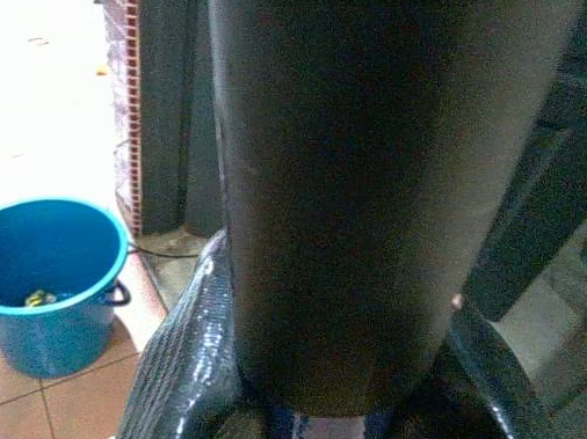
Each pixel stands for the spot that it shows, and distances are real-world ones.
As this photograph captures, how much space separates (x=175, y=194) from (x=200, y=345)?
109.4cm

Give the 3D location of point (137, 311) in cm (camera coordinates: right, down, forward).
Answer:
(-33.5, 19.7, 99.7)

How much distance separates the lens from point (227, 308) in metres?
0.065

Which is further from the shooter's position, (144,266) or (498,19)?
(144,266)

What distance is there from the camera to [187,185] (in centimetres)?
110.4

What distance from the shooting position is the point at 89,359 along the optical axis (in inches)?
34.75

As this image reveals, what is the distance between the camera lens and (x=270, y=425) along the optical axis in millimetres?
67

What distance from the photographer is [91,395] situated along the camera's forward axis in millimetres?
857

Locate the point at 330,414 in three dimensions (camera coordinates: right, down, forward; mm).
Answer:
(5, 26, 63)

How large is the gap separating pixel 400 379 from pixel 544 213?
1023mm

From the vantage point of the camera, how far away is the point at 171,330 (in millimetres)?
64

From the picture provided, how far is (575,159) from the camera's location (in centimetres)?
88.8

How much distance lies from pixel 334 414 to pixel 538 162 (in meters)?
0.967

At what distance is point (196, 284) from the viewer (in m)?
0.070

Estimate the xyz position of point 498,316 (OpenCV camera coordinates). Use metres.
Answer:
(0.491, 0.234, 1.156)

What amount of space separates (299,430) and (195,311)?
22 millimetres

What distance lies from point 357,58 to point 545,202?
102.1 centimetres

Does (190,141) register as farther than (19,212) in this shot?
Yes

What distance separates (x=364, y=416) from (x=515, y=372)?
21 mm

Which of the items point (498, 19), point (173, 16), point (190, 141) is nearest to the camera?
point (498, 19)

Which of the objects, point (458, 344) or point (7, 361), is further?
point (7, 361)

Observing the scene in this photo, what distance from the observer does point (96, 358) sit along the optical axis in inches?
35.65

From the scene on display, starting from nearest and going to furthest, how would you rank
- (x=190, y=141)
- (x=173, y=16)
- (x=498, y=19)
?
(x=498, y=19)
(x=173, y=16)
(x=190, y=141)
